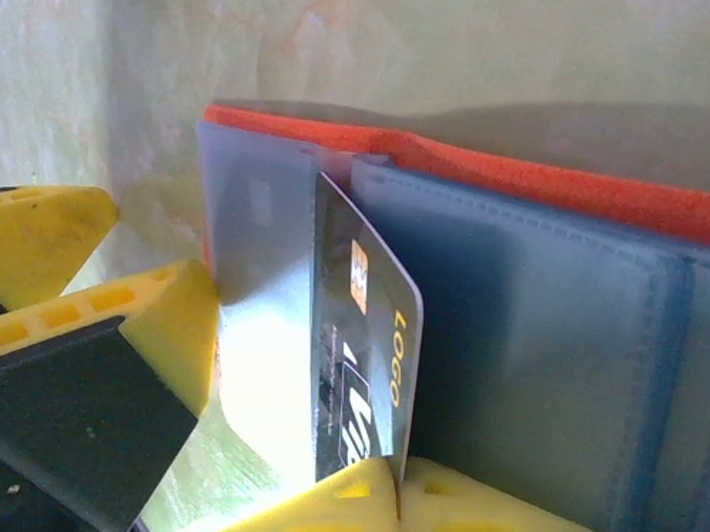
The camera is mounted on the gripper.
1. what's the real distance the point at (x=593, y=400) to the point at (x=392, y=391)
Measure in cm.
3.1 centimeters
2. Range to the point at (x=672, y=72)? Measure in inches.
2.6 inches
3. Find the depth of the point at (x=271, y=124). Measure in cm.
13.4 centimeters
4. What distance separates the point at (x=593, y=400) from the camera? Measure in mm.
73 millimeters
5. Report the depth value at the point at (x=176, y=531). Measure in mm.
270 millimeters
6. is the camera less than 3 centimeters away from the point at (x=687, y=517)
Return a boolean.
false
